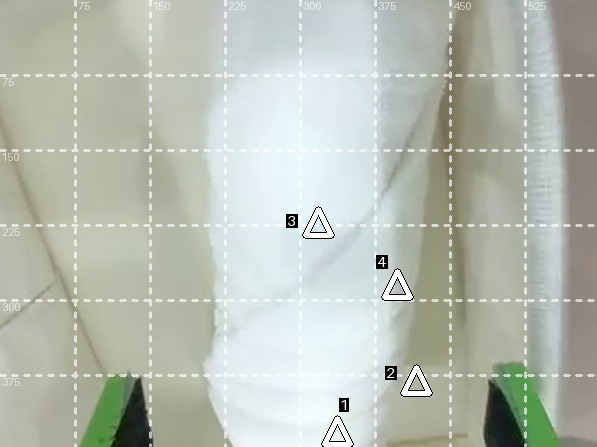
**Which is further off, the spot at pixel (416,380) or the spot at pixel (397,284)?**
It's the spot at pixel (416,380).

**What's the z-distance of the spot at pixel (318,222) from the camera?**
It's about 7.4 inches away.

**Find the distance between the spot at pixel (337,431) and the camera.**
Approximately 8.8 inches.

